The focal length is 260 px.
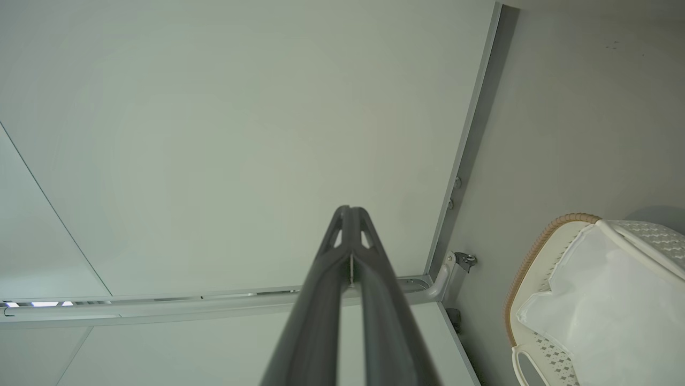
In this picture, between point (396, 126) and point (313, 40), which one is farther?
point (396, 126)

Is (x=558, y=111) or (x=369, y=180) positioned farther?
(x=369, y=180)

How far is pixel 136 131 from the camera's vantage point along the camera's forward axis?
0.644 meters

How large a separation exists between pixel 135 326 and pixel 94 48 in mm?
842

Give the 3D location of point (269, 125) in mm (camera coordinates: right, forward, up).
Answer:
(-197, 691, 229)

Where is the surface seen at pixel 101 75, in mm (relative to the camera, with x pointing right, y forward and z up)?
(-550, 564, 308)

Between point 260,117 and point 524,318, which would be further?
point 260,117

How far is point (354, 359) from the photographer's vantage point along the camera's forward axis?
794 millimetres

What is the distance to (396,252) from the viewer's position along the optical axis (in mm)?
1023

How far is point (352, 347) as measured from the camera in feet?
2.711

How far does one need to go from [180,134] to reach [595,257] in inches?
35.95

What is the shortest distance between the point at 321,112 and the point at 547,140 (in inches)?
21.20

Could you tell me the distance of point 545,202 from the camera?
587 millimetres

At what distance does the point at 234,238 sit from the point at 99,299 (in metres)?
0.608

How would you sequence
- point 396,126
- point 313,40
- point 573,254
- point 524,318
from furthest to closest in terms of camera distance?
point 396,126, point 313,40, point 524,318, point 573,254

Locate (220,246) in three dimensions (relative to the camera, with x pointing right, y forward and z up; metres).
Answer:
(-0.425, 0.895, -0.118)

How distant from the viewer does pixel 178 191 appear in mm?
761

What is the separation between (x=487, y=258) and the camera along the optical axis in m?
0.805

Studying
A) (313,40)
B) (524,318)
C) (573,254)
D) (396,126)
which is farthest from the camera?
(396,126)

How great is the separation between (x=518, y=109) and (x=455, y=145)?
0.180 m

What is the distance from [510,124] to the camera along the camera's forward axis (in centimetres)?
68.3

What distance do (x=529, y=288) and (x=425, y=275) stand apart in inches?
26.27

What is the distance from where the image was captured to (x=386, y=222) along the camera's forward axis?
3.053 ft
